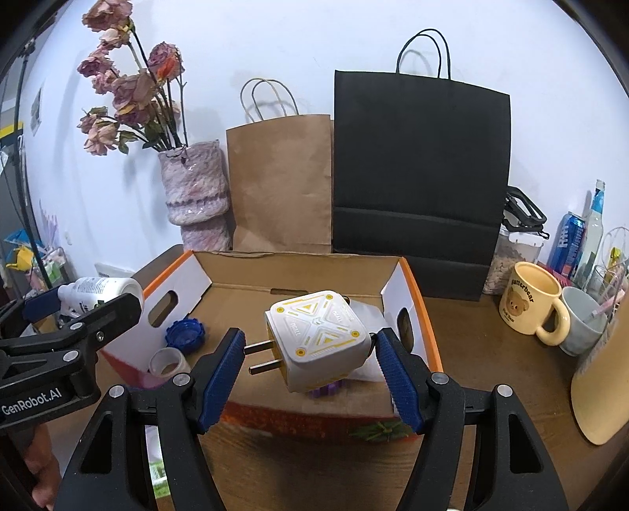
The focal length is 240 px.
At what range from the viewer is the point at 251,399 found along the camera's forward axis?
211 mm

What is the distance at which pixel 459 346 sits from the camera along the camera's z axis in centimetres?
25.2

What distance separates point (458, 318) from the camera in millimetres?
294

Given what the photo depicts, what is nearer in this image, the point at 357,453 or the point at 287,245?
the point at 357,453

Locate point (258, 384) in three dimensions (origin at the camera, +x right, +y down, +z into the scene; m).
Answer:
(-0.055, 0.122, 0.227)

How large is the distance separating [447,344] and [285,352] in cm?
24.9

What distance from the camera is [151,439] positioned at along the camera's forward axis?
142mm

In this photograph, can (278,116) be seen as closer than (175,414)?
No

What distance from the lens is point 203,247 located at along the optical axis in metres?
0.436

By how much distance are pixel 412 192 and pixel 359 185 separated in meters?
0.072

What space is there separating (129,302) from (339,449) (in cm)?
19.4

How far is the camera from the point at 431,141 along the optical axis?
250 millimetres

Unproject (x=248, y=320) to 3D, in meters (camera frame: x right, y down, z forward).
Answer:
(-0.085, 0.072, 0.315)

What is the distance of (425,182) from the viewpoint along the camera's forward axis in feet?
0.911

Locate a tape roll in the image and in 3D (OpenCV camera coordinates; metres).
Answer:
[169, 361], at (-0.169, 0.113, 0.236)

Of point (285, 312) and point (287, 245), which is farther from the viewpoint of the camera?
point (287, 245)

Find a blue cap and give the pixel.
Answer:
[184, 334]

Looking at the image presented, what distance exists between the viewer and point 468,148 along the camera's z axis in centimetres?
23.5

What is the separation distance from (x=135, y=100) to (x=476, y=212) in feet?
1.717
